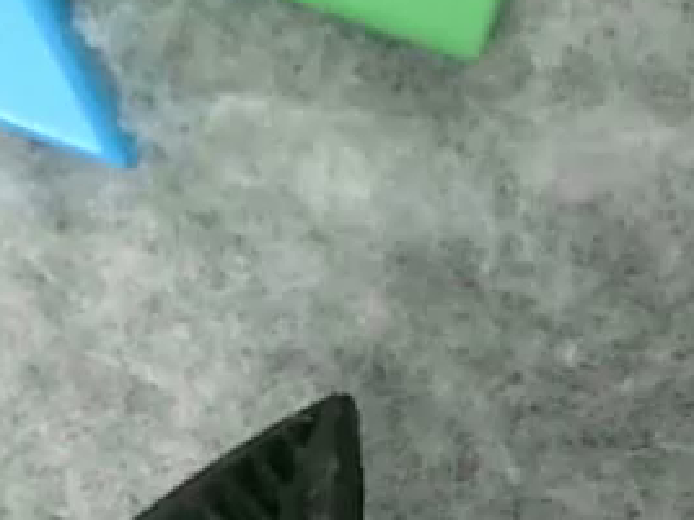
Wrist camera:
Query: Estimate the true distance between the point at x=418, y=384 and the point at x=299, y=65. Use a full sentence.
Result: The point at x=418, y=384 and the point at x=299, y=65 are 3.6 cm apart.
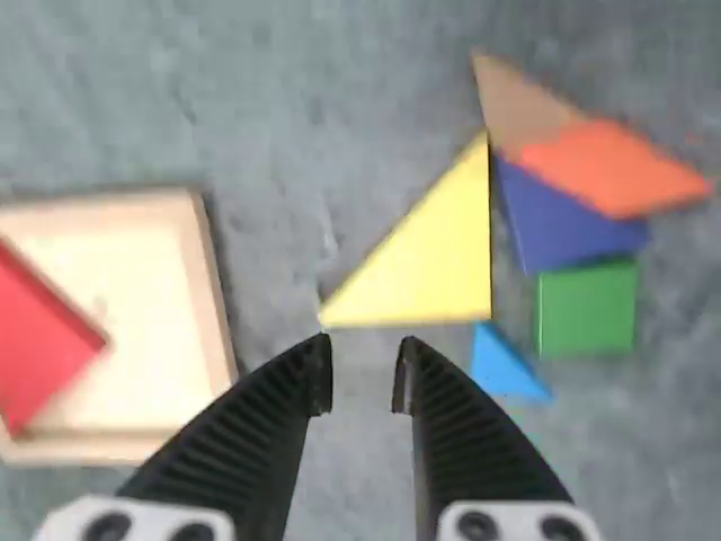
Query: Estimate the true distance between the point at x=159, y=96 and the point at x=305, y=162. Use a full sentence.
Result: The point at x=159, y=96 and the point at x=305, y=162 are 6.0 cm apart.
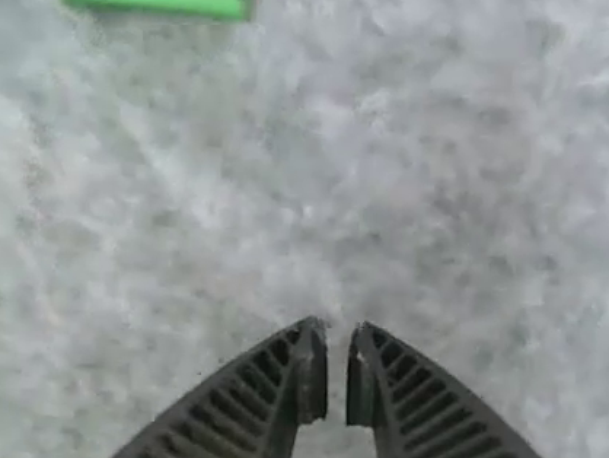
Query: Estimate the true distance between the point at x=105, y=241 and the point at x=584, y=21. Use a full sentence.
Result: The point at x=105, y=241 and the point at x=584, y=21 are 13.5 cm apart.
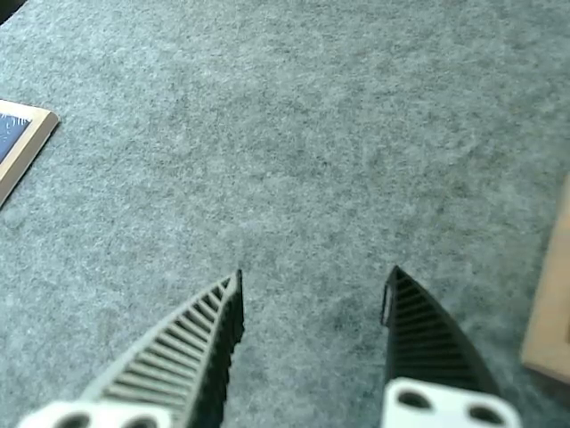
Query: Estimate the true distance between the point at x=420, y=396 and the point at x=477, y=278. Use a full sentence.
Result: The point at x=420, y=396 and the point at x=477, y=278 are 8.3 cm apart.
